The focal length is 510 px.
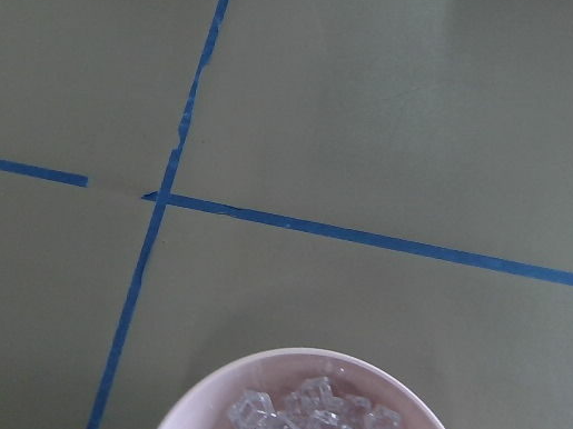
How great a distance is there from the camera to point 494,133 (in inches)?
17.02

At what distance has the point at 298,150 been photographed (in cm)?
45.0

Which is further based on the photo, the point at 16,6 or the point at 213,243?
the point at 16,6

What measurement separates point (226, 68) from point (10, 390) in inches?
13.03

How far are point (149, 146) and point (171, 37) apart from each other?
0.368ft

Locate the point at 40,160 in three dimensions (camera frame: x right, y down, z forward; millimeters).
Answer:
(-225, -49, 477)

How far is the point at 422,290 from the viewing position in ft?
1.335

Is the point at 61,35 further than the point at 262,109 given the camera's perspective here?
Yes

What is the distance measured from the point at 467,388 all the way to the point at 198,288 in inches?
8.87

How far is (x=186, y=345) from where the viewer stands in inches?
16.44

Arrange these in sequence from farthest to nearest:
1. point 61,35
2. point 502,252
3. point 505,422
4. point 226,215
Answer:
point 61,35, point 226,215, point 502,252, point 505,422

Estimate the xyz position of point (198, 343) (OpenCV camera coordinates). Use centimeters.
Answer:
(-7.1, 10.4, 41.6)

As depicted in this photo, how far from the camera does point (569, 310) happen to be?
390mm

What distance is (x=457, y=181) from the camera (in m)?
0.426

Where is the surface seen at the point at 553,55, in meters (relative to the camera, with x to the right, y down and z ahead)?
(0.235, -0.141, 0.444)

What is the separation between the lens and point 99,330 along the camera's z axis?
429 mm

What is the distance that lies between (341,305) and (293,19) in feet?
0.885

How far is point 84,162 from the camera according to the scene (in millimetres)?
472

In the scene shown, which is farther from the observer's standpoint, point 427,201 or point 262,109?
point 262,109

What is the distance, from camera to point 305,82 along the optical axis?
1.529 ft

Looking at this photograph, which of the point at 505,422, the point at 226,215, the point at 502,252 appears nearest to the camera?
the point at 505,422

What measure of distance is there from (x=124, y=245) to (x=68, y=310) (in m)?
0.070

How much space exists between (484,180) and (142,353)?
0.314 metres
